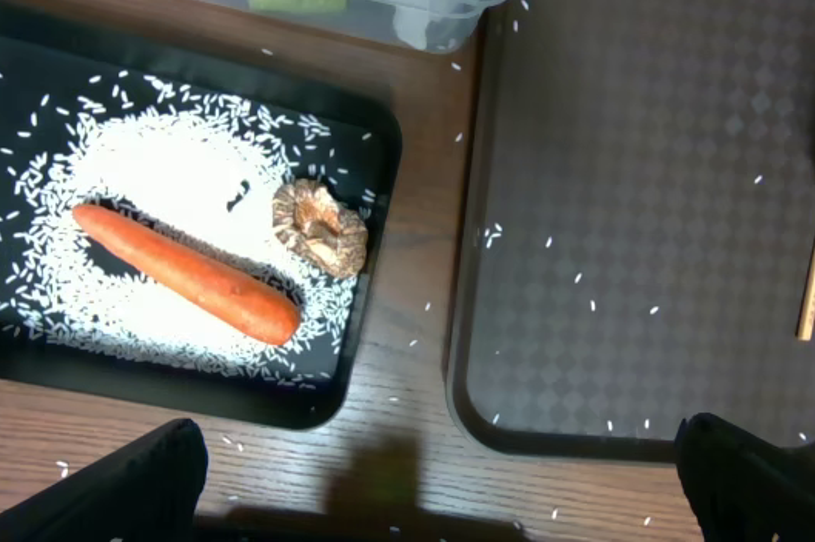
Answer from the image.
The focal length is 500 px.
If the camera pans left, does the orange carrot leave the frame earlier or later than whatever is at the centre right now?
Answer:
Later.
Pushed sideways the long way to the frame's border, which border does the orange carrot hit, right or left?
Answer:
Right.
